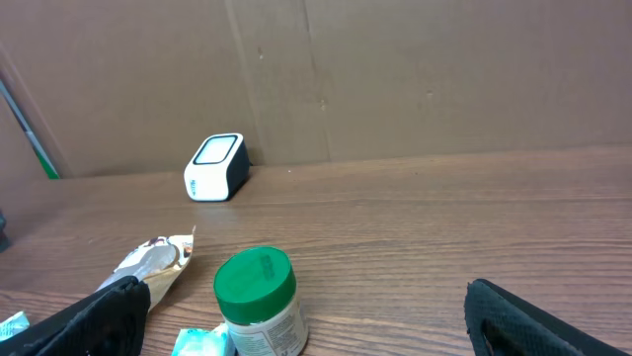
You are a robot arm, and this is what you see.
<question>The spot at pixel column 553, row 244 — depth? Report lengths in millimeters. Tell me briefly.</question>
<answer>That's 343 millimetres.</answer>
<question>Work out how far the spot at pixel column 525, row 245 is from the camera's viewpoint. Report lengths in millimeters. Tell me briefly.</question>
<answer>The spot at pixel column 525, row 245 sits about 350 millimetres away.</answer>
<question>In this picture, how far from the camera is the spot at pixel column 50, row 218? Report lengths in millimeters. Tell me briefly.</question>
<answer>It's roughly 651 millimetres from the lens.</answer>
